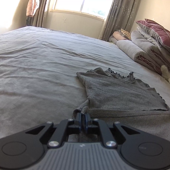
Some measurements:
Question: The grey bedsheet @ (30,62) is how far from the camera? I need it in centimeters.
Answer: 27.7 centimetres

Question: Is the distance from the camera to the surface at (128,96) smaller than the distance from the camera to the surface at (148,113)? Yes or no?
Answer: No

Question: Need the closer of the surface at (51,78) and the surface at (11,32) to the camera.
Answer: The surface at (51,78)

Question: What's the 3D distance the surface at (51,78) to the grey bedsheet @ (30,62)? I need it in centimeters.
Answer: 11.8 centimetres

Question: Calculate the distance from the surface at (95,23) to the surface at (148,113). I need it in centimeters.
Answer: 252.1 centimetres

